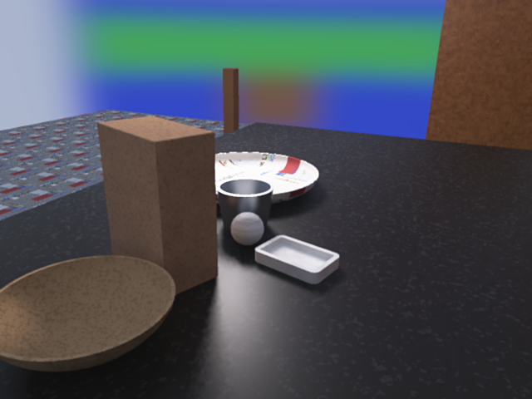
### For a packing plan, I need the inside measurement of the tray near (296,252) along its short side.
4 centimetres

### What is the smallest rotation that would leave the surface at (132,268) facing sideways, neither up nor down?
31 degrees

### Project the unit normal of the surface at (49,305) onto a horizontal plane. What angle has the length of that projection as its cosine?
52 degrees

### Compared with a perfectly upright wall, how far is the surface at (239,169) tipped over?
89 degrees

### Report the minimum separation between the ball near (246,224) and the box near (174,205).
5 centimetres

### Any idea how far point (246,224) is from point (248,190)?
10 centimetres

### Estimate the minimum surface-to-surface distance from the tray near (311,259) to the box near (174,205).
5 centimetres

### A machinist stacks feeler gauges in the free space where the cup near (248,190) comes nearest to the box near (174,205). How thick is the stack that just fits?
7 centimetres

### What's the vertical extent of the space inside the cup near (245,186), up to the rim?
5 centimetres

